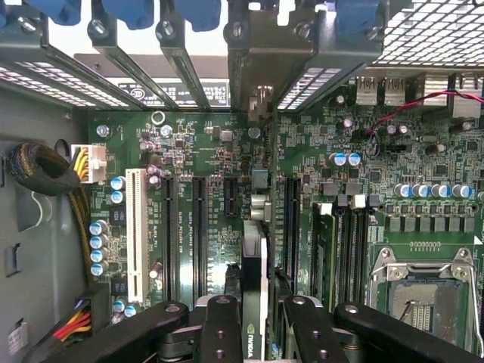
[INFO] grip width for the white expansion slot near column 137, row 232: 1.3 centimetres
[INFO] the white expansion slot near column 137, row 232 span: 8.6 centimetres
